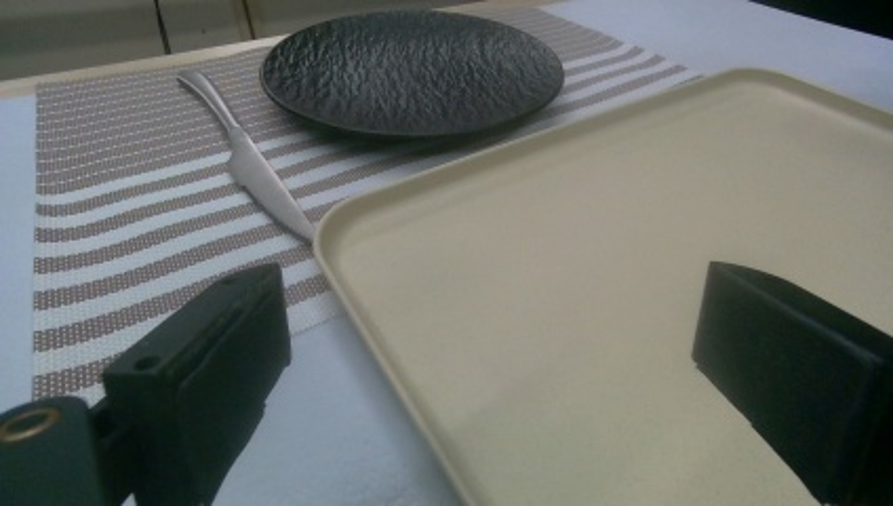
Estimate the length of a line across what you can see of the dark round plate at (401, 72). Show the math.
Actual span ≈ 20.3 cm
Opposite edges: (262, 73), (563, 73)
Span in the image = 563 - 262 = 301 px
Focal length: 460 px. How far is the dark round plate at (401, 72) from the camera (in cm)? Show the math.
Distance from the camera = focal length × actual span / span in the image = 460 × 20.3 / 301 = 31.0 cm
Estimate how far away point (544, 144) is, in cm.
27.3
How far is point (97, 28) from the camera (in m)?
0.995
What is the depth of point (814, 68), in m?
0.396
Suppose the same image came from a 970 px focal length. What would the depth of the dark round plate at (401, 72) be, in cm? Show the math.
Distance from the camera = focal length × actual span / span in the image = 970 × 20.3 / 301 = 65.4 cm
